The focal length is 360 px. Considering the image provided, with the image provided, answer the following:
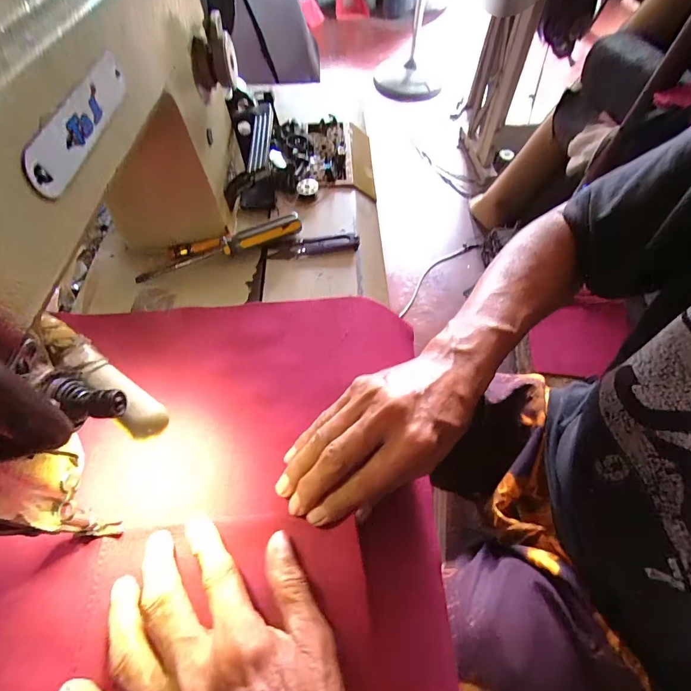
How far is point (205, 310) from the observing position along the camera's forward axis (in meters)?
0.334

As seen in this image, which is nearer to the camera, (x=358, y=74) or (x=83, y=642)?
(x=83, y=642)

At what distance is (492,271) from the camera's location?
0.329 metres

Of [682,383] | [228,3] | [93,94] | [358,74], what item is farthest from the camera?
[358,74]

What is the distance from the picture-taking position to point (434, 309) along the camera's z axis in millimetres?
1290

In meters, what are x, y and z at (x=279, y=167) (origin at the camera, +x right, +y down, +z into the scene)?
(-0.080, -0.213, 0.430)

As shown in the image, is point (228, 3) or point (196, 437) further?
point (228, 3)

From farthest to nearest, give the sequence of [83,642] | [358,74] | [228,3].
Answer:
[358,74]
[228,3]
[83,642]

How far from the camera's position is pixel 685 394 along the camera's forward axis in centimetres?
25.1

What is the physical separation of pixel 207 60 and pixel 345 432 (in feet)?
1.140

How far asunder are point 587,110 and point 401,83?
1.530 m

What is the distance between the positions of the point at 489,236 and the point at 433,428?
52.62 inches

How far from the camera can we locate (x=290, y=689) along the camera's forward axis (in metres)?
0.164

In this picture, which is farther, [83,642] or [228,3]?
[228,3]

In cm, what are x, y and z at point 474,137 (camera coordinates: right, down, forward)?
(64.5, -104.6, 180.7)

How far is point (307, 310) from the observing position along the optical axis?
331mm

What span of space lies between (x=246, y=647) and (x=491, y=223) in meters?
1.755

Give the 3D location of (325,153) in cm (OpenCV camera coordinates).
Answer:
(-2.5, -23.8, 44.6)

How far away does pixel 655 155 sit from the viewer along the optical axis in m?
0.280

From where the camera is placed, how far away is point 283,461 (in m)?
0.259

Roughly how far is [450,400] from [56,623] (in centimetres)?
27.1

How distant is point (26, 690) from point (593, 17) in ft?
6.804

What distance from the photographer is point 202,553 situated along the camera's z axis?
8.41 inches
